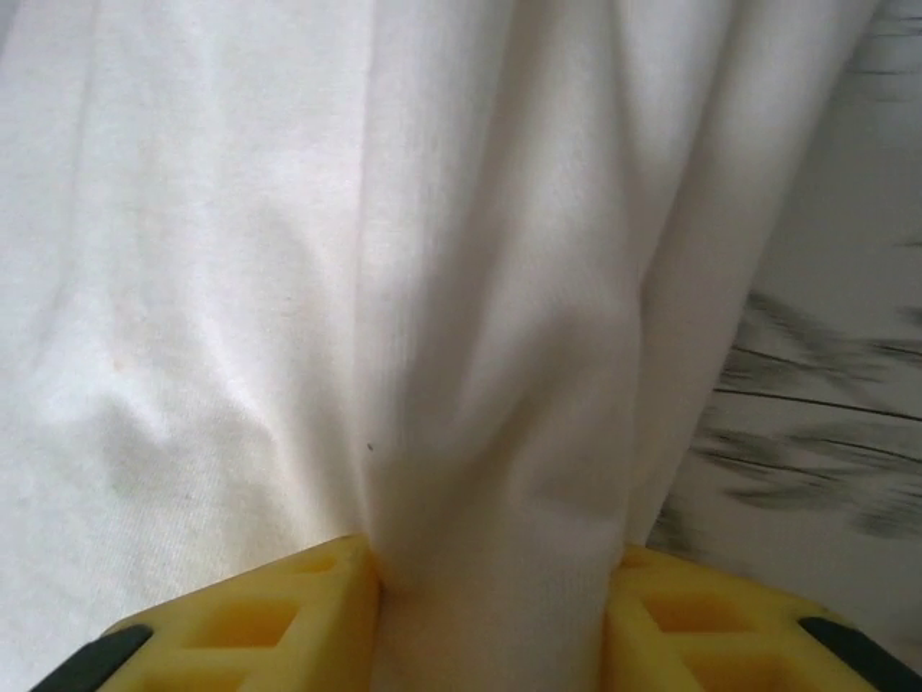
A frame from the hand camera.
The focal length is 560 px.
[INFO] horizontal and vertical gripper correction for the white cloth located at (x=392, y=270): 1.2 cm left; 4.7 cm up
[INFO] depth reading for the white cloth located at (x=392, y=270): 8.1 cm
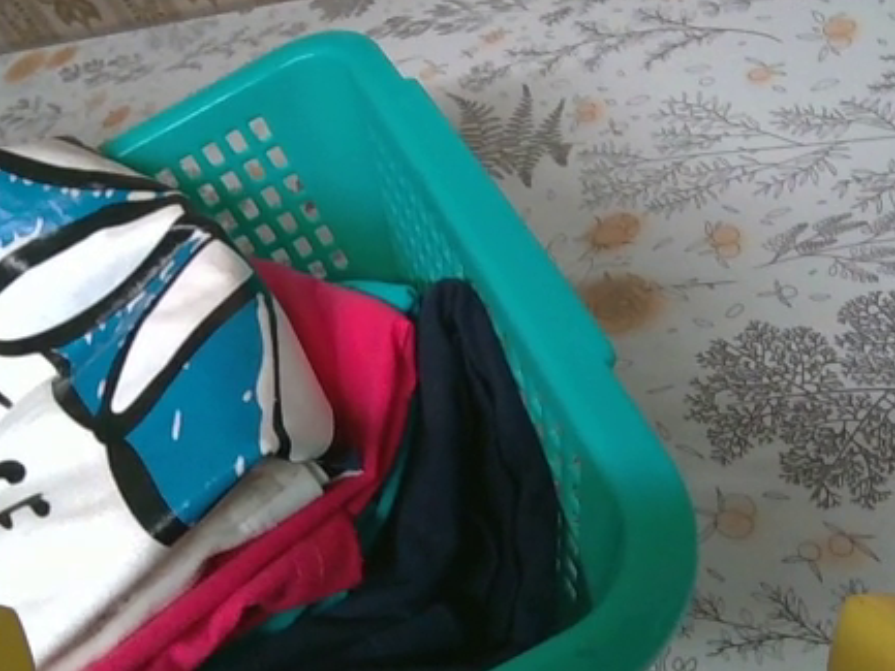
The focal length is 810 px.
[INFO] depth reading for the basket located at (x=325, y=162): 32.8 cm
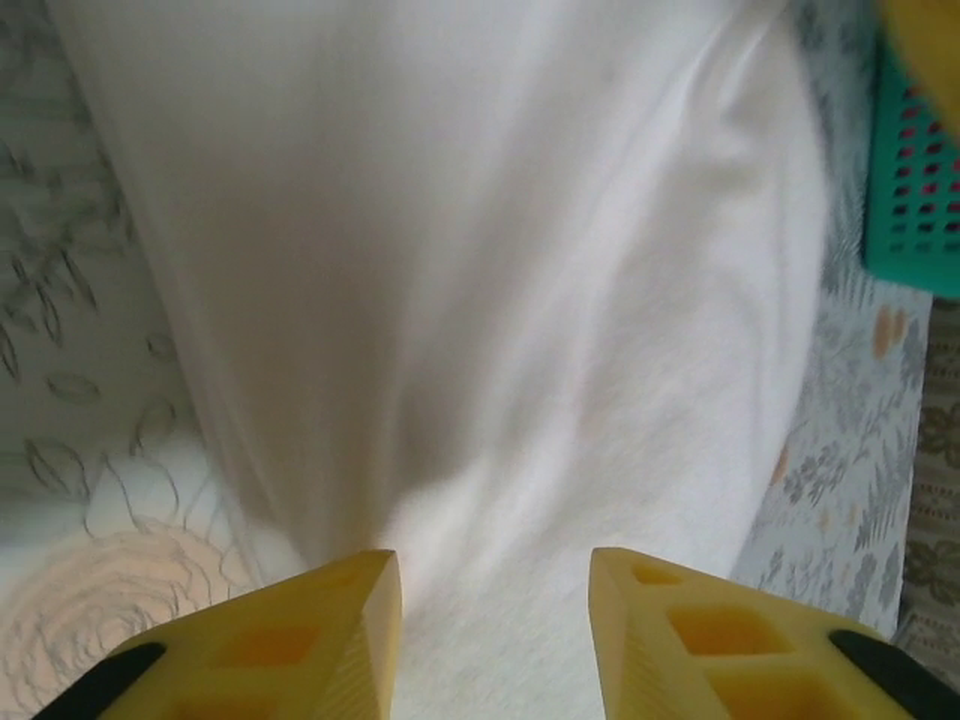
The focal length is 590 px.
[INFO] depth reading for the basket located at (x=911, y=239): 33.3 cm
